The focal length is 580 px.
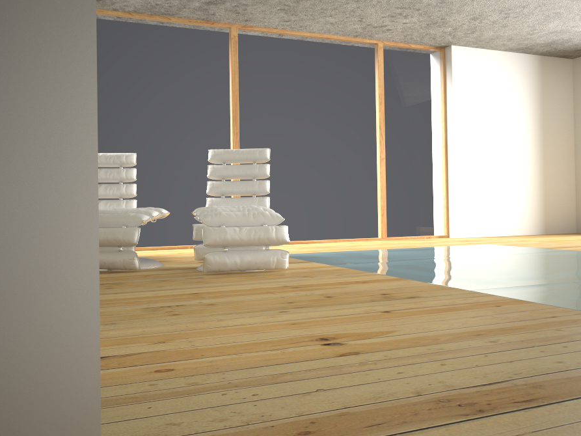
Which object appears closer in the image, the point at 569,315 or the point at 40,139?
the point at 40,139

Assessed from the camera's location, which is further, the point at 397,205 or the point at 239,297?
the point at 397,205

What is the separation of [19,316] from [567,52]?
8.61 metres

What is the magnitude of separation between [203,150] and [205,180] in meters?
0.32

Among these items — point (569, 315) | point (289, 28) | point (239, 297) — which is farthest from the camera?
point (289, 28)

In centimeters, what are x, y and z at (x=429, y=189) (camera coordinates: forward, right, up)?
(736, 176, 37)

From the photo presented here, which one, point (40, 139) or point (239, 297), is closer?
point (40, 139)

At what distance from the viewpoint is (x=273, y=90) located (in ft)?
21.3

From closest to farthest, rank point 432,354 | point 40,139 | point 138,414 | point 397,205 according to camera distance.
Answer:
point 40,139 < point 138,414 < point 432,354 < point 397,205

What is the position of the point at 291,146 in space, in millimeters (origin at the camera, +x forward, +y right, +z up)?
(6591, 7, 817)

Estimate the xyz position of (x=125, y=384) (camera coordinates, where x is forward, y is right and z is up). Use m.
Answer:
(1.38, -0.39, -0.40)

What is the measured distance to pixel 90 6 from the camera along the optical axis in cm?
51

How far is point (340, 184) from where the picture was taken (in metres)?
6.85

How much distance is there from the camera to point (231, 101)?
6278mm

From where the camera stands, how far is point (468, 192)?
24.4 ft

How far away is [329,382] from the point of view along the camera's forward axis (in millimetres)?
1381

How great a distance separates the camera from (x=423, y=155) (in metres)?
7.32

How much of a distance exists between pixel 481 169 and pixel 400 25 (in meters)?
2.24

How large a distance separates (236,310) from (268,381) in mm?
981

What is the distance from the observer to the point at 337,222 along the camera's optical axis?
6.84 m

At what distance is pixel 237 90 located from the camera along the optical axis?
6299mm

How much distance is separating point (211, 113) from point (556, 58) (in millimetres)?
5024

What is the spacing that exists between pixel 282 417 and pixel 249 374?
12.2 inches
